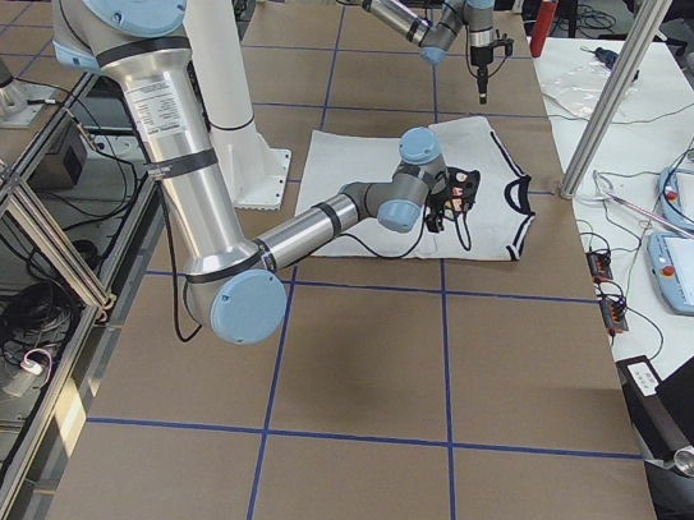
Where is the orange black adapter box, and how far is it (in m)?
(598, 262), 1.384 m
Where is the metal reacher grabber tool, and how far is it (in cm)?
(603, 187), 162.1 cm
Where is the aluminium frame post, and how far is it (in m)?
(642, 26), 1.028 m
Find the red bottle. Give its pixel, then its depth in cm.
(543, 21), 199.8 cm
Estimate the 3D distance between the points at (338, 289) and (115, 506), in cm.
68.6
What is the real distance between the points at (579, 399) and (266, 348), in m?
0.734
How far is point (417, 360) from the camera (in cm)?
112.4
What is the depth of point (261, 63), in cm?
188.0
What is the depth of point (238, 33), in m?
1.118
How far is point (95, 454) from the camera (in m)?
0.994
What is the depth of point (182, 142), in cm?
61.2
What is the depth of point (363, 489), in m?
0.954
